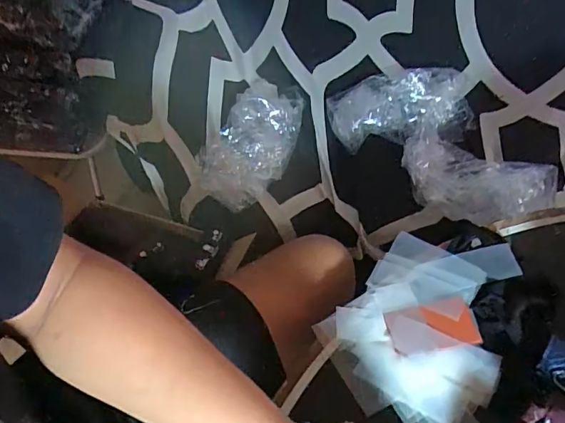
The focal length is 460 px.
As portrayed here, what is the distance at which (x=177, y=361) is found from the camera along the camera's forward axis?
0.327m

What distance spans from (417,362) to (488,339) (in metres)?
0.076

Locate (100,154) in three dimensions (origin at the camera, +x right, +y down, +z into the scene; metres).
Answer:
(-0.455, -0.142, 1.155)

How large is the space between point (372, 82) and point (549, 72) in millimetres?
393

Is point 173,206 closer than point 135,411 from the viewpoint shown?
No

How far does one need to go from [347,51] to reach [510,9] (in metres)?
0.357

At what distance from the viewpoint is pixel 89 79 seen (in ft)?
3.526

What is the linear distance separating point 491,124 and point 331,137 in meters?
0.357

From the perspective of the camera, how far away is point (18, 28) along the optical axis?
1084 mm

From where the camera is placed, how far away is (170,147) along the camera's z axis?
3.489 feet

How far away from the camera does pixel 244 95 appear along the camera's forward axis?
1.053 m

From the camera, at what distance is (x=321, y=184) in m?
0.988

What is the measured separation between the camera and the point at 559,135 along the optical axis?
1.021 metres

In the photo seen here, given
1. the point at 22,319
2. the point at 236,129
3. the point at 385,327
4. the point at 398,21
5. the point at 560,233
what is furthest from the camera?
the point at 398,21

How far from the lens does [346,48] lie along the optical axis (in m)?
1.100

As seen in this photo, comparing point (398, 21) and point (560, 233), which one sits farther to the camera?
point (398, 21)

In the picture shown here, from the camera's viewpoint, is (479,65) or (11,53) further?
(11,53)

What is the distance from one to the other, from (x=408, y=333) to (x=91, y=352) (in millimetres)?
299

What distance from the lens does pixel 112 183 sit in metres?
1.165

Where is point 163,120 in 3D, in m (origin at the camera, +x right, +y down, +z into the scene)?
(-0.272, -0.207, 1.050)

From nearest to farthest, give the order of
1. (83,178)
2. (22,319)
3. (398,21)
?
(22,319) → (398,21) → (83,178)

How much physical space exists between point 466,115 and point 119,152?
0.825m

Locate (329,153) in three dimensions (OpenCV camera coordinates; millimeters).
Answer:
(106, -130, 1029)
